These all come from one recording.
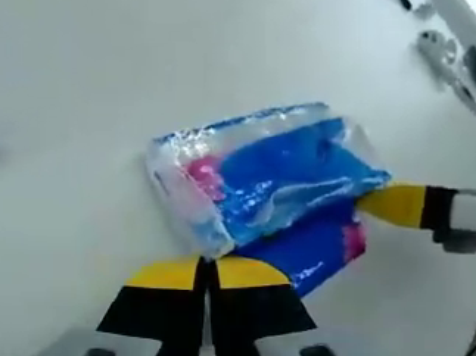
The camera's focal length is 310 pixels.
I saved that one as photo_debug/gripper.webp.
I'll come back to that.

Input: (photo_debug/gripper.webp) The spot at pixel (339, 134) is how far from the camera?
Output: 19.7 cm from the camera.
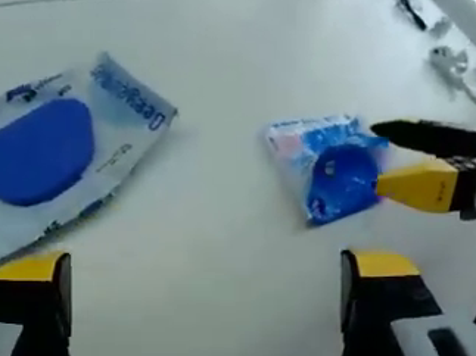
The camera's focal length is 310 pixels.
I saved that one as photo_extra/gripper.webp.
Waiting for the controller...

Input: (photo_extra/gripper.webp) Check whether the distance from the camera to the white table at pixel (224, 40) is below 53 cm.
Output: yes
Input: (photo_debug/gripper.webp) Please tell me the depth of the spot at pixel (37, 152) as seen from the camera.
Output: 12.5 cm, roughly.
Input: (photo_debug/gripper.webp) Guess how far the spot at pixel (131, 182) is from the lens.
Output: Around 14.6 cm.
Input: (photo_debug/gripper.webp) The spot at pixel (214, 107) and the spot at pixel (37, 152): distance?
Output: I get 10.7 cm.
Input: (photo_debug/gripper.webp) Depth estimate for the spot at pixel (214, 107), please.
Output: It's about 18.9 cm away.
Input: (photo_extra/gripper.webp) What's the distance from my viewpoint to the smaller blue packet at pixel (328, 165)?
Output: I'd estimate 28.9 cm.
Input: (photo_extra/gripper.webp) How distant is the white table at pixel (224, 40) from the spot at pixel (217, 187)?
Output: Estimated: 20.0 cm.
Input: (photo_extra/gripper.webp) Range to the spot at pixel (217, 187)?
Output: The depth is 25.3 cm.
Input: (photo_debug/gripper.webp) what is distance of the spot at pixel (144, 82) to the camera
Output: 16.9 cm from the camera.
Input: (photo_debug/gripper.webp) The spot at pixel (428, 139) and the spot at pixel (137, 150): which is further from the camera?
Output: The spot at pixel (428, 139) is further away.
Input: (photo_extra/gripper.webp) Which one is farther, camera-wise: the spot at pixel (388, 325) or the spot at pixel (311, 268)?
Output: The more distant is the spot at pixel (311, 268).
